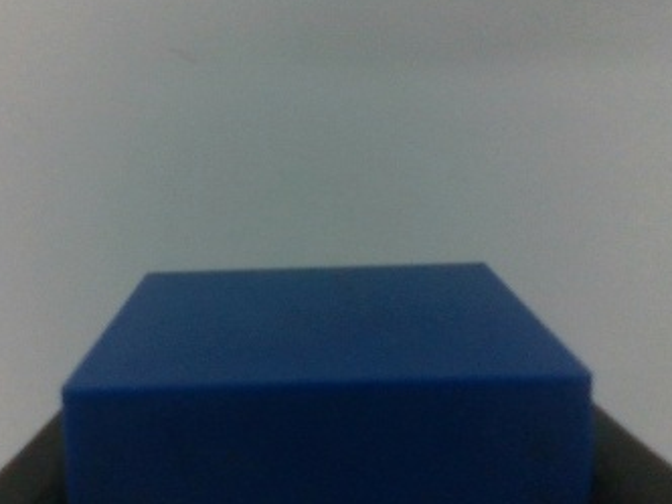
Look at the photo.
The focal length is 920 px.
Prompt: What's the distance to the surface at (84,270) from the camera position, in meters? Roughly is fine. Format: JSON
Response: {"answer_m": 0.23}

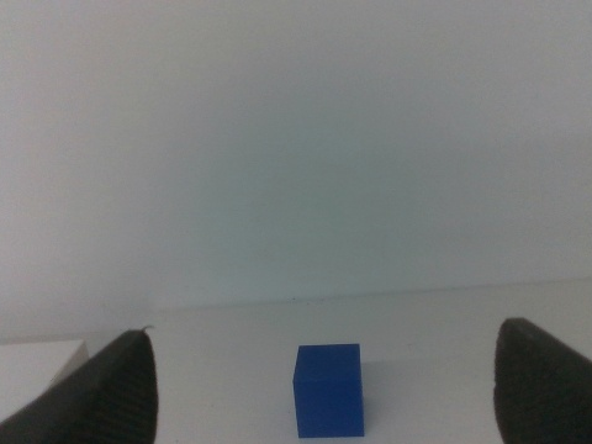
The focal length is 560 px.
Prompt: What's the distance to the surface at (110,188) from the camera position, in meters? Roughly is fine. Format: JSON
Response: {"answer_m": 0.62}

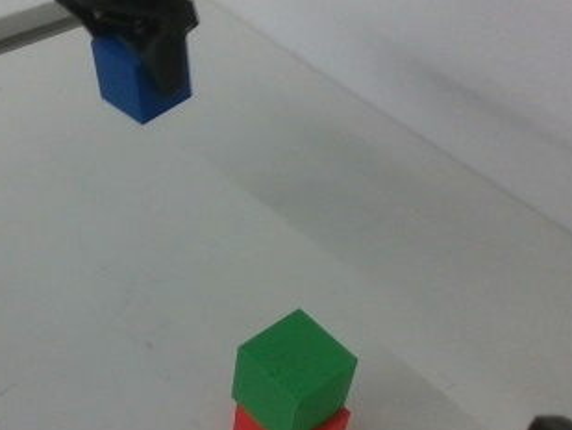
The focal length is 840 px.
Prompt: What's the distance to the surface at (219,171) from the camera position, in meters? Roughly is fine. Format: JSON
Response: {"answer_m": 0.74}

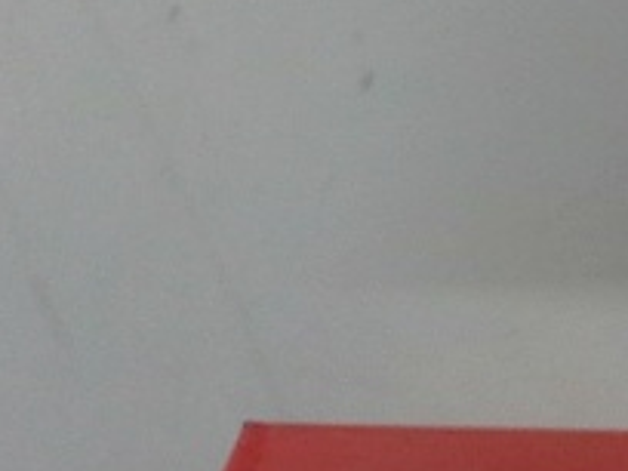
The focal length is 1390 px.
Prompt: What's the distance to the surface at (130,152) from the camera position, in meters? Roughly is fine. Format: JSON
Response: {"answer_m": 0.21}

